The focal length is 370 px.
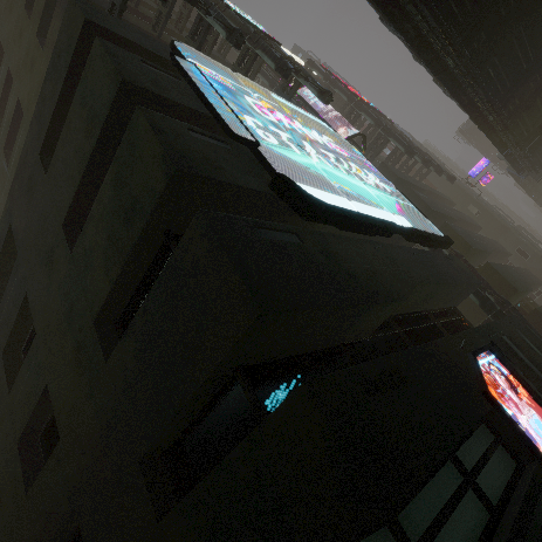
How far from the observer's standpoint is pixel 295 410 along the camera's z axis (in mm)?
4307

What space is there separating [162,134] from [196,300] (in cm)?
325

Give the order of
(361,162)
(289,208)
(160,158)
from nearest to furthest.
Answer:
(160,158), (289,208), (361,162)

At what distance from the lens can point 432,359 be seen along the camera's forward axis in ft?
21.2

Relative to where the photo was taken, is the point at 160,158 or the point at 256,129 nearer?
the point at 160,158

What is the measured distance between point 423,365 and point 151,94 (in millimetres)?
7699

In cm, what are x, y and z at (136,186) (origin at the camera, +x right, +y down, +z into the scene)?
(-245, -156, 711)

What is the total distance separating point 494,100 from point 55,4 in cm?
1936

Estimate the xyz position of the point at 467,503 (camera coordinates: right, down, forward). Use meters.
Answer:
(2.61, 3.08, 4.83)

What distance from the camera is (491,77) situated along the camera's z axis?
46.8 ft

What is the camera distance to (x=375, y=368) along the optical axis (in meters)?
5.26

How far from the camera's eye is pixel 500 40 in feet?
42.2

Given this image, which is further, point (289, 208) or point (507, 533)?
point (289, 208)

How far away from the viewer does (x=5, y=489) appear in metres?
12.0

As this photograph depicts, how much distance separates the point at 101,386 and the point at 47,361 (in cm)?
311

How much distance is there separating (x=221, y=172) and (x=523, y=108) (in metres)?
18.1

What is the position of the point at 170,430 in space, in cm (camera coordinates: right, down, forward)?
(-160, 257, 632)

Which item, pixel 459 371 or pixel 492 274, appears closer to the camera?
pixel 459 371

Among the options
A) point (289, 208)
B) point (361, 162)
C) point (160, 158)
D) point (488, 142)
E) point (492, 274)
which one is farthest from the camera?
point (488, 142)

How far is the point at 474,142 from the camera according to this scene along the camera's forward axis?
55577 mm

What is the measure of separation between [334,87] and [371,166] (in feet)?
45.7

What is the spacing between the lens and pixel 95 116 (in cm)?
853

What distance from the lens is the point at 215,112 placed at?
330 inches
